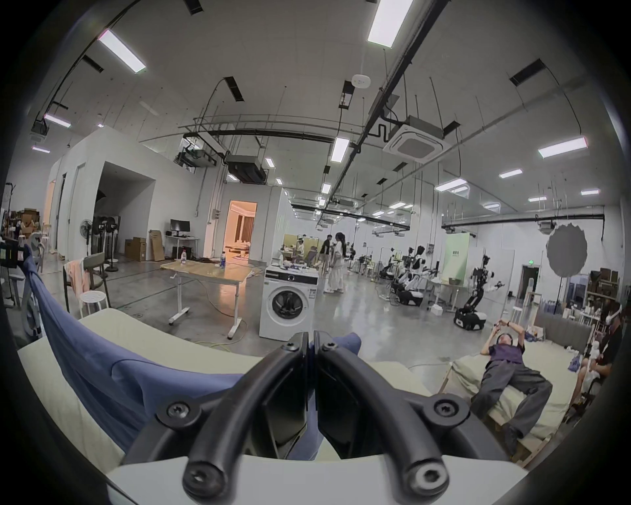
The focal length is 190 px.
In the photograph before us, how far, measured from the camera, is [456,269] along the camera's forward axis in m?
4.067

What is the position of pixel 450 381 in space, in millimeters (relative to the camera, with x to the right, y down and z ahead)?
(1148, 1091, 1065)

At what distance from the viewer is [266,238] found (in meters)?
6.702

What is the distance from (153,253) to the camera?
3.990m

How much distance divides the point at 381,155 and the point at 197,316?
779.9cm

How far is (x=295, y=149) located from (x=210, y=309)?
7.247 m

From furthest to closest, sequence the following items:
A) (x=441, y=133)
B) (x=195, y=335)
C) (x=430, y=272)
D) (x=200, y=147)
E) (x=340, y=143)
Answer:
(x=200, y=147)
(x=430, y=272)
(x=340, y=143)
(x=441, y=133)
(x=195, y=335)

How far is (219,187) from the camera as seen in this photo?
6049mm

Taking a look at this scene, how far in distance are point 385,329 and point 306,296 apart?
1.638 meters

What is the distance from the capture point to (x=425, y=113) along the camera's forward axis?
11.702 feet

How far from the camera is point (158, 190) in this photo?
394.9cm

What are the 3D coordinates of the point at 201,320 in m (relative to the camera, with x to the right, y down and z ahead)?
(-1.449, 0.859, 1.997)

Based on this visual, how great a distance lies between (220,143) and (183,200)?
102.05 inches

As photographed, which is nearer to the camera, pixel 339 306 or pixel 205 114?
pixel 339 306

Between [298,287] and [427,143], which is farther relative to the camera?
[427,143]

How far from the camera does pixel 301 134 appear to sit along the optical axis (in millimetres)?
3910

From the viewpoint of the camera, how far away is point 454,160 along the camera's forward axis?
5.245 meters

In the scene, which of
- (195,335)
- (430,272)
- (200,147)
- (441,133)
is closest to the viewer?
(195,335)

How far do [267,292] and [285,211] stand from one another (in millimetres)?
6234

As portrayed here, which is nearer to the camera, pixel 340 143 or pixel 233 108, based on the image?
pixel 340 143

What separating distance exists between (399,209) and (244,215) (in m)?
6.896

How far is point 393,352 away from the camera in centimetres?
203.5

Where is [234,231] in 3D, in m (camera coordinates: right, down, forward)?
(-3.228, -0.848, 6.983)
